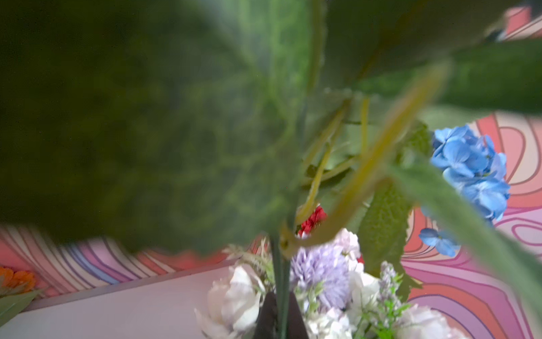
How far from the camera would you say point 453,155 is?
0.237m

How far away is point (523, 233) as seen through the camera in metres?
0.412

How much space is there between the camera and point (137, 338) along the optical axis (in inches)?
15.69

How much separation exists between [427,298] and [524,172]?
12.71 inches

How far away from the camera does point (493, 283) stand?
437 mm

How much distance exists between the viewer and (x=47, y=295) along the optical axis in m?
0.432

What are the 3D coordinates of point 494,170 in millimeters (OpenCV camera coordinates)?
(234, 1, 228)

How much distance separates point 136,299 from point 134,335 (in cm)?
7.6

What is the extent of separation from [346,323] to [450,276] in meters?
0.525

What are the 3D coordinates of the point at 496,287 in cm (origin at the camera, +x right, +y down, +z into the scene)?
(45.8, 22.4, 43.3)

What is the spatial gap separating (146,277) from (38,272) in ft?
0.600

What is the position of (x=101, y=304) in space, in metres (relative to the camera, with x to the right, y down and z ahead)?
(-0.325, 0.243, 0.435)

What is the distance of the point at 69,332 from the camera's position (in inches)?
14.86

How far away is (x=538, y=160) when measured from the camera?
1.338 feet

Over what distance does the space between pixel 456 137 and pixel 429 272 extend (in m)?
0.428

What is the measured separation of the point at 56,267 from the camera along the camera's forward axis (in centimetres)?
42.7

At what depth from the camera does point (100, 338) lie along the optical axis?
0.383 meters
